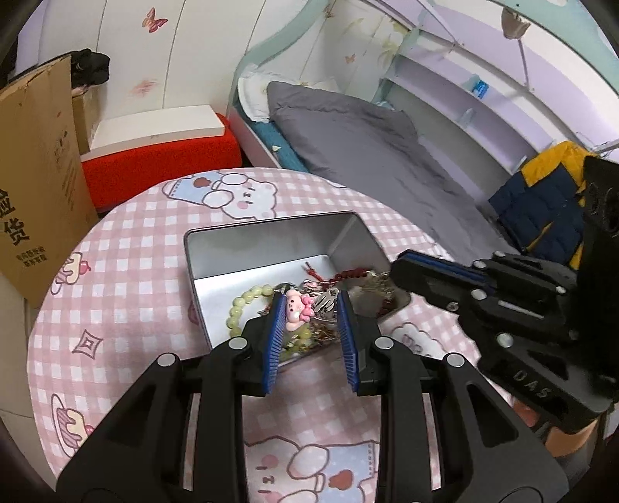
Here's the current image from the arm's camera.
Give the depth of the round table located at (128, 271) relative to the camera.

15.9 cm.

Find a silver tin box. Give the pixel, then the depth in centimetres.

(271, 248), 19.2 cm

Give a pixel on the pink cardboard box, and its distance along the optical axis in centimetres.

No pink cardboard box in view.

